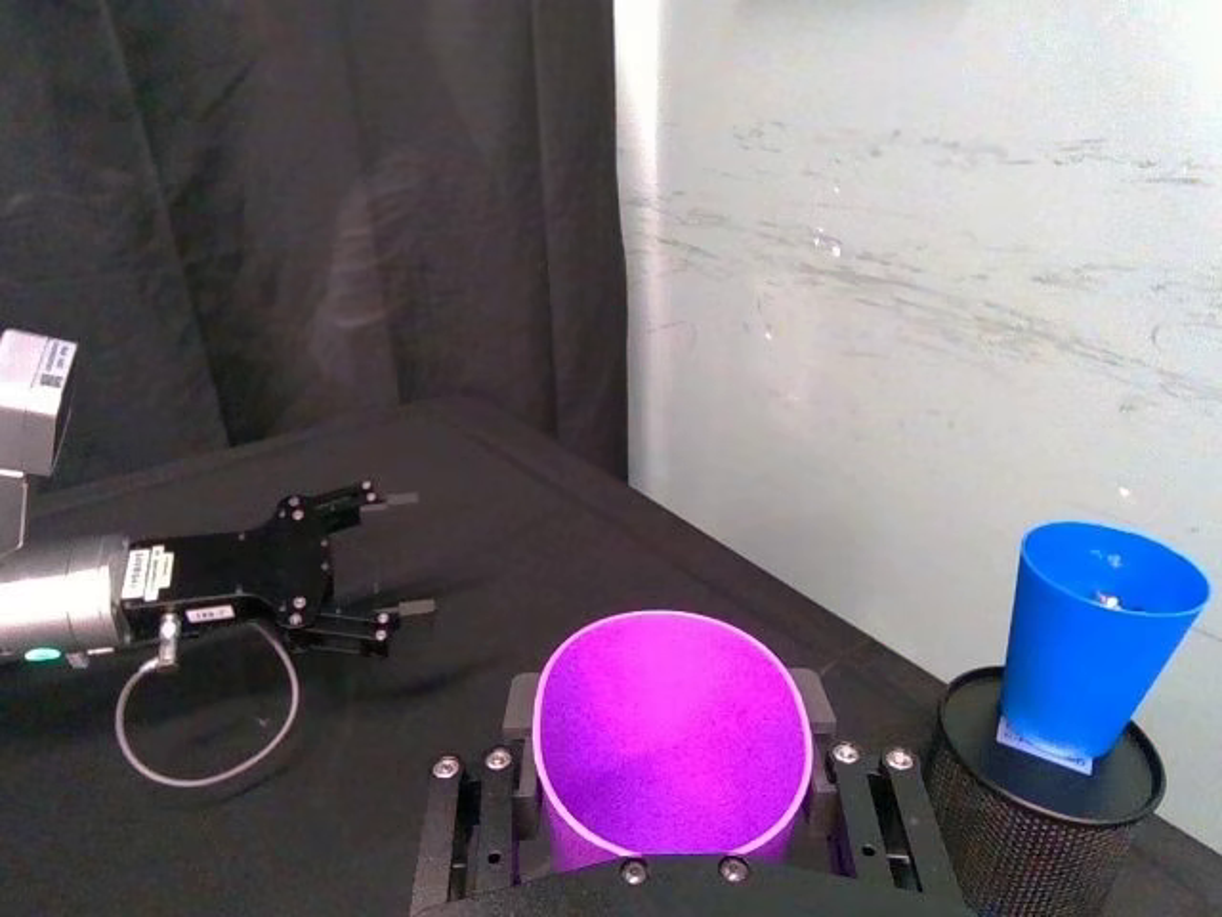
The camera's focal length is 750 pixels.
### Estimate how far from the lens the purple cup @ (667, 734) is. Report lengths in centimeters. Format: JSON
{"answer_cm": 16.8}

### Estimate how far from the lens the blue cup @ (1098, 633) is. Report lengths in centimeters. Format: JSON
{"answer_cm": 26.9}

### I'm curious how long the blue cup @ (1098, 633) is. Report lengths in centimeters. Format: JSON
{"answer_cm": 10.3}

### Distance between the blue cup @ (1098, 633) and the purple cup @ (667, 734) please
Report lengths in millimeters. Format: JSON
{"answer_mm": 193}

